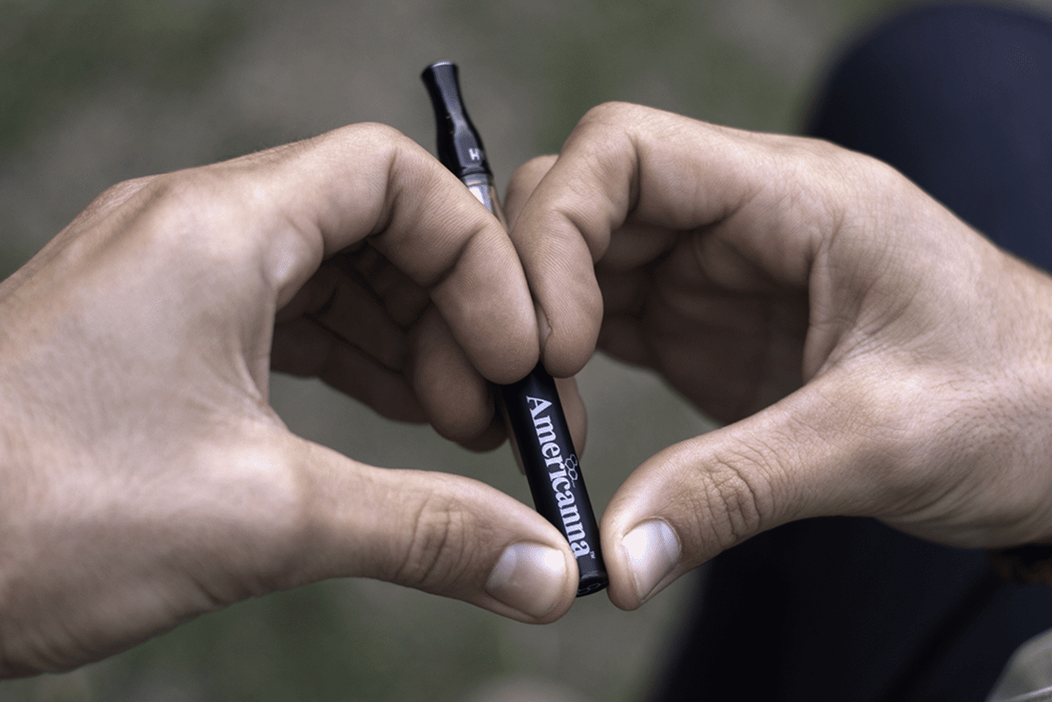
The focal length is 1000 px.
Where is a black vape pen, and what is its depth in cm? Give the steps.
Position in the image: (538, 385)
Edges: (437, 65), (589, 592)
Size in the image = sqrt((589 - 437)^2 + (592 - 65)^2) = 548 px
True size ≈ 11.3 cm
Distance from the camera = focal length * true size / size in the image = 1000 * 11.3 / 548 = 20.6 cm
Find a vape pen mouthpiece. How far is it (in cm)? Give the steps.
Position in the image: (454, 122)
Edges: (435, 63), (470, 174)
Size in the image = sqrt((470 - 435)^2 + (174 - 63)^2) = 116 px
True size ≈ 2.6 cm
Distance from the camera = focal length * true size / size in the image = 1000 * 2.6 / 116 = 22.4 cm
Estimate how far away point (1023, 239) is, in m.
0.263
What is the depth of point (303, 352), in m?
0.253
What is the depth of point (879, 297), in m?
0.210
